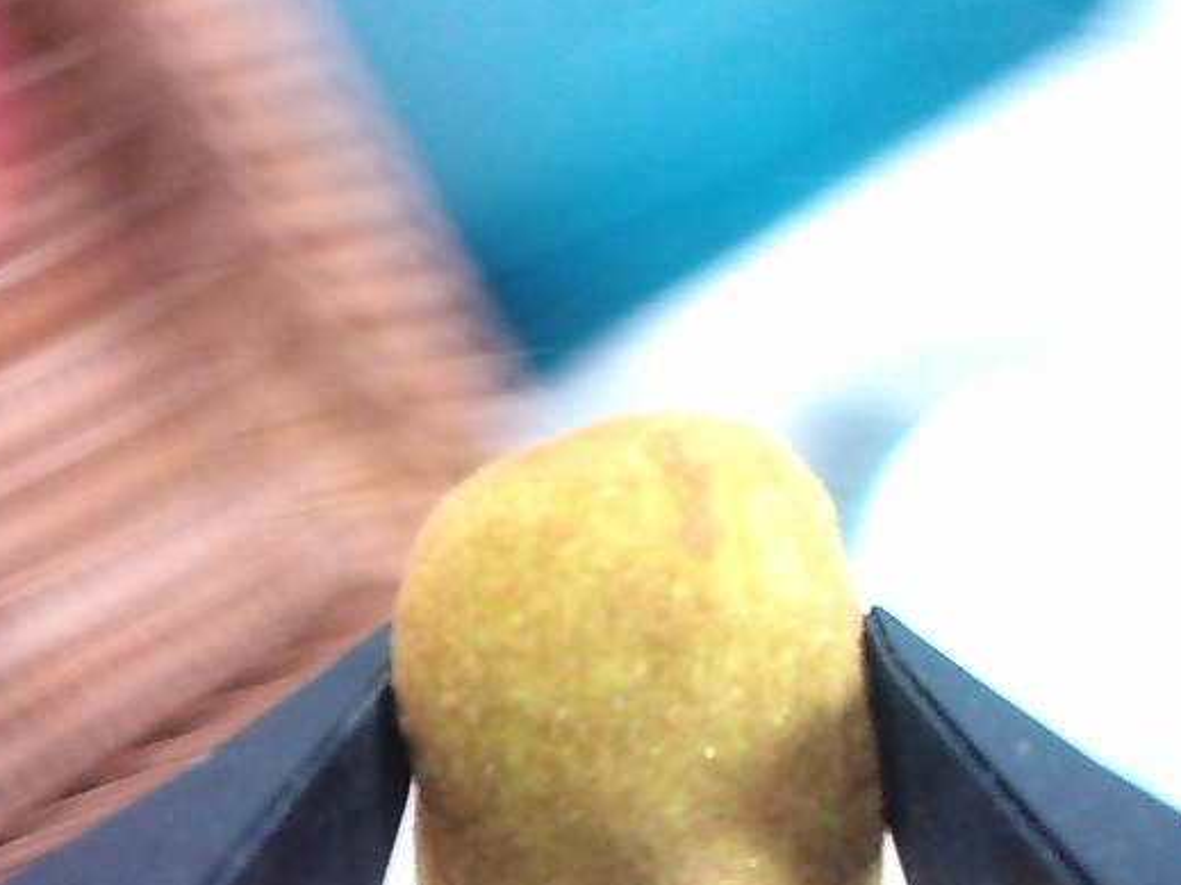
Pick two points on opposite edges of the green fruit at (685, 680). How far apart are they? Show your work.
True span ≈ 4.7 cm
Opposite edges: (401, 706), (863, 664)
Span in pixels = sqrt((863 - 401)^2 + (706 - 664)^2) = 464 px
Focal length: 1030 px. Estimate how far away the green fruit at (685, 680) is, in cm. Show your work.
Depth = focal length * true span / span in pixels = 1030 * 4.7 / 464 = 10.4 cm
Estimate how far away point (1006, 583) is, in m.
0.298
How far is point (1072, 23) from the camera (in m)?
0.335
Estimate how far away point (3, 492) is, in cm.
24.1
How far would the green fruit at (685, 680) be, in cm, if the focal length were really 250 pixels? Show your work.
Depth = focal length * true span / span in pixels = 250 * 4.7 / 464 = 2.5 cm
